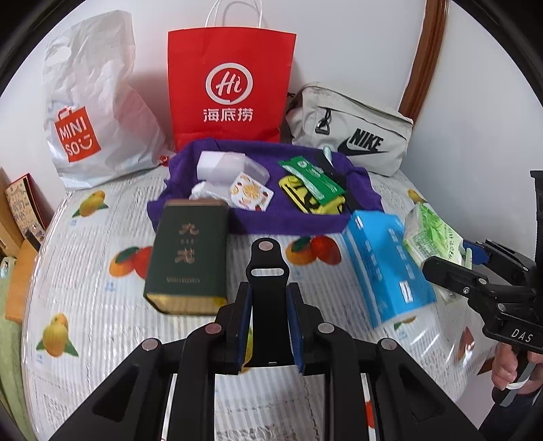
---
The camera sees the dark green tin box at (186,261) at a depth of 18 cm.
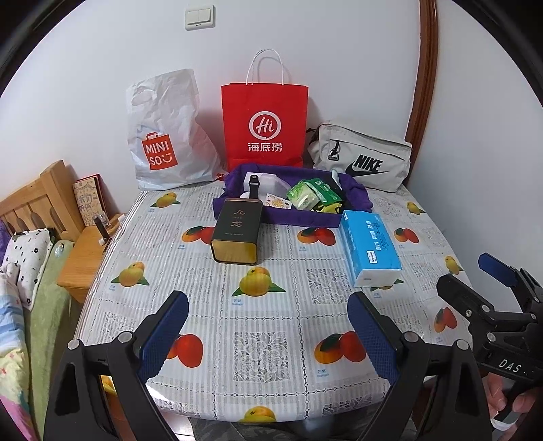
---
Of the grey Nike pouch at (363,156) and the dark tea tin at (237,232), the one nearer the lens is the dark tea tin.
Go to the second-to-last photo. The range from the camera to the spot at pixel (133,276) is 22 cm.
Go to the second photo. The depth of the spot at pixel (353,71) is 49 cm.
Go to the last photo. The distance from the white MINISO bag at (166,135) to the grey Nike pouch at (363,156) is 54 cm.
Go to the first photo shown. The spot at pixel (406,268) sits 22 cm from the camera.
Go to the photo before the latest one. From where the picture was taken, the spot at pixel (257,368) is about 18 cm away.
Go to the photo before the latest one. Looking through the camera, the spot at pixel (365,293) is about 25 cm away.
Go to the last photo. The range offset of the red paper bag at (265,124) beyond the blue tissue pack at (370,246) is 16 cm.
